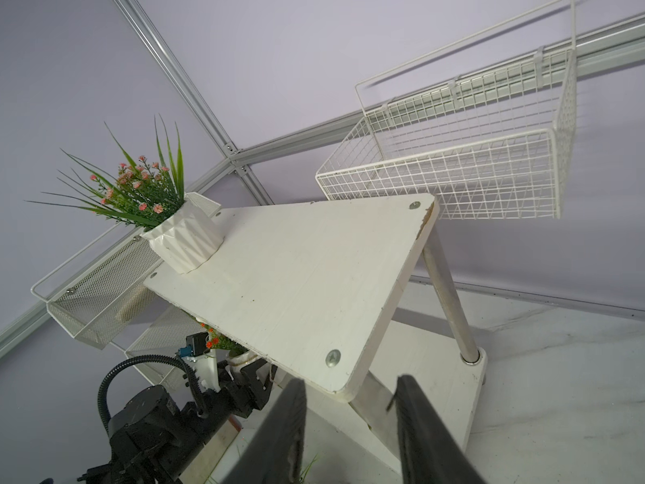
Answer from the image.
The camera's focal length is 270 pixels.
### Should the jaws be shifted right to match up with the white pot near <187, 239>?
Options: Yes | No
No

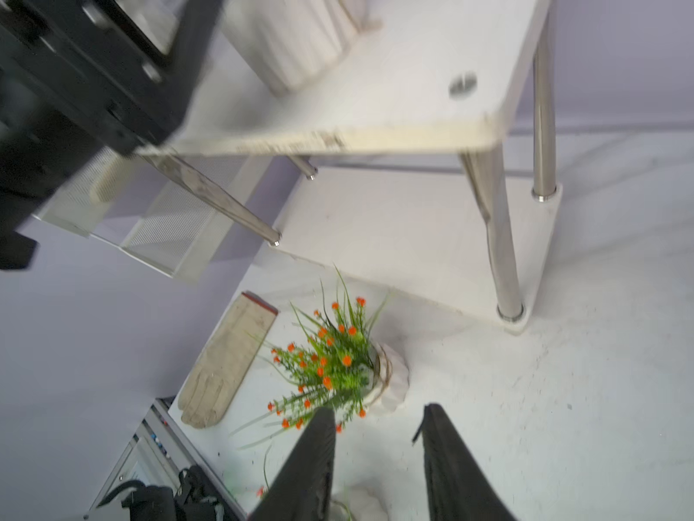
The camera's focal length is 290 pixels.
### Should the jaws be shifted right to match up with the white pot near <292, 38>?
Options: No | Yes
No

